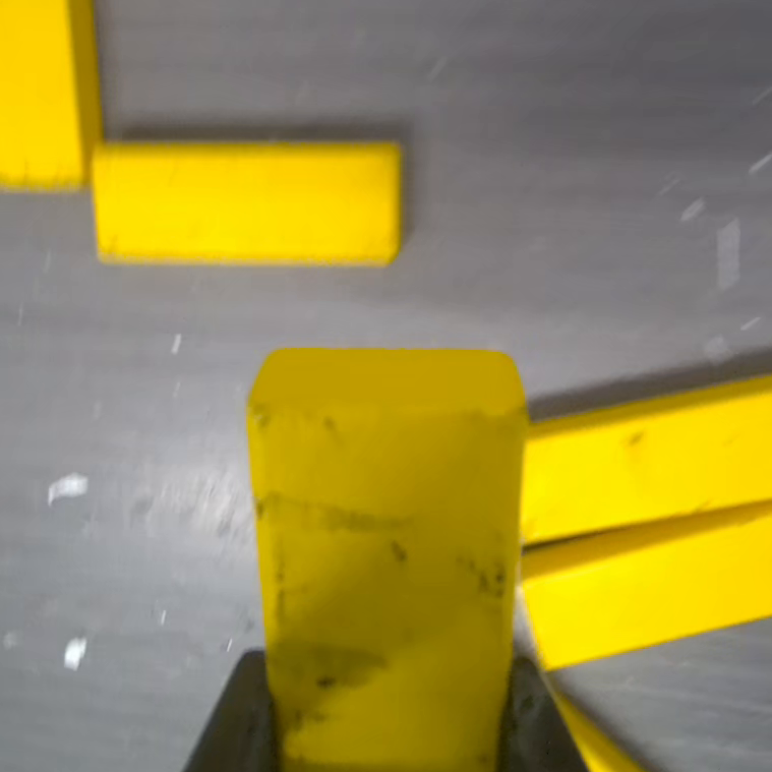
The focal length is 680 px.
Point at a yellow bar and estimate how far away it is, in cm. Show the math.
Pixel: (634, 587)
Edge pixels: (672, 520), (699, 633)
Size in pixels = √((699 − 672)² + (633 − 520)²) = 116 px
Real size ≈ 3.3 cm
Depth = focal length × real size / size in pixels = 680 × 3.3 / 116 = 19.3 cm
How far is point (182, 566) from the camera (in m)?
0.233
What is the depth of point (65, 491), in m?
0.234
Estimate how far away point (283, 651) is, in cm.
7.5
